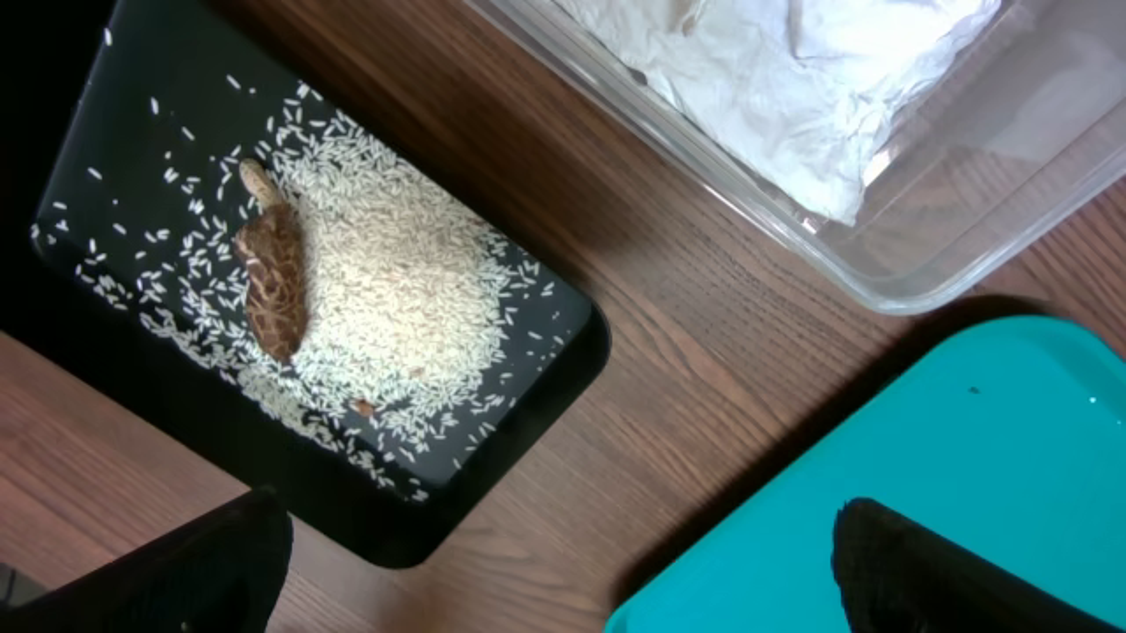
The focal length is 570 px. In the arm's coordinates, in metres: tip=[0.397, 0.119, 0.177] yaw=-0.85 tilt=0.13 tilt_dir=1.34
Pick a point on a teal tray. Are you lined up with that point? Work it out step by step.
Teal tray: at (982, 447)
Where the gripper would land: (594, 258)
Gap right in the image ≈ 0.194 m
Gap up in the image ≈ -0.088 m
Image right, in the arm's axes = (cos(yaw), sin(yaw)) = (cos(-0.85), sin(-0.85)) = (0.660, -0.751)
Image up, in the arm's axes = (-sin(yaw), cos(yaw)) = (0.751, 0.660)
Move = gap right × image right + gap up × image up = 0.194 × (0.660, -0.751) + (-0.088) × (0.751, 0.660) = (0.062, -0.204) m
New position = tip + move = (0.397, 0.119) + (0.062, -0.204) = (0.459, -0.085) m
Length of the move = √(0.062² + (-0.204)²) = 0.213 m
Lined up (within 0.02 m)? 0.213 ≥ 0.02, so no
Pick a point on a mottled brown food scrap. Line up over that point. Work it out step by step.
Mottled brown food scrap: at (268, 240)
Where the gripper would land: (594, 258)
Gap right in the image ≈ -0.143 m
Gap up in the image ≈ 0.010 m
Image right, in the arm's axes = (cos(yaw), sin(yaw)) = (cos(-0.85), sin(-0.85)) = (0.660, -0.751)
Image up, in the arm's axes = (-sin(yaw), cos(yaw)) = (0.751, 0.660)
Move = gap right × image right + gap up × image up = -0.143 × (0.660, -0.751) + 0.010 × (0.751, 0.660) = (-0.087, 0.114) m
New position = tip + move = (0.397, 0.119) + (-0.087, 0.114) = (0.310, 0.233) m
Length of the move = √((-0.087)² + 0.114²) = 0.143 m
Lined up already (within 0.02 m)? 0.143 ≥ 0.02, so no
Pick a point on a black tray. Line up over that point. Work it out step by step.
Black tray: at (173, 53)
Where the gripper would land: (594, 258)
Gap right in the image ≈ -0.185 m
Gap up in the image ≈ 0.087 m
Image right, in the arm's axes = (cos(yaw), sin(yaw)) = (cos(-0.85), sin(-0.85)) = (0.660, -0.751)
Image up, in the arm's axes = (-sin(yaw), cos(yaw)) = (0.751, 0.660)
Move = gap right × image right + gap up × image up = -0.185 × (0.660, -0.751) + 0.087 × (0.751, 0.660) = (-0.057, 0.196) m
New position = tip + move = (0.397, 0.119) + (-0.057, 0.196) = (0.340, 0.315) m
Length of the move = √((-0.057)² + 0.196²) = 0.204 m
Lined up already (within 0.02 m)? 0.204 ≥ 0.02, so no
